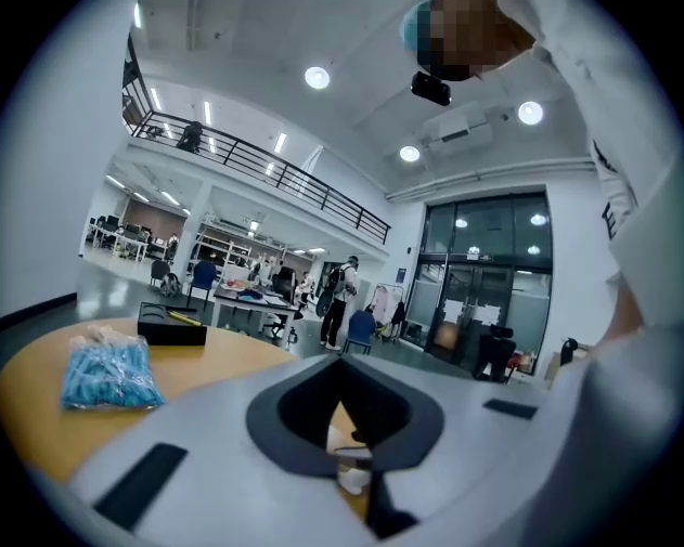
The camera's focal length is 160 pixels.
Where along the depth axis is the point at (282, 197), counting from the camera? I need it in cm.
~317.9 cm.
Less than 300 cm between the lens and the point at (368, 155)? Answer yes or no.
No.
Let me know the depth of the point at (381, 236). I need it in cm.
~523.6 cm.
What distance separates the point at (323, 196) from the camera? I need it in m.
~4.016 m.
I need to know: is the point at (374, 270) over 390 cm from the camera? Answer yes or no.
Yes.
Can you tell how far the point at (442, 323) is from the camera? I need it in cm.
~361.1 cm.
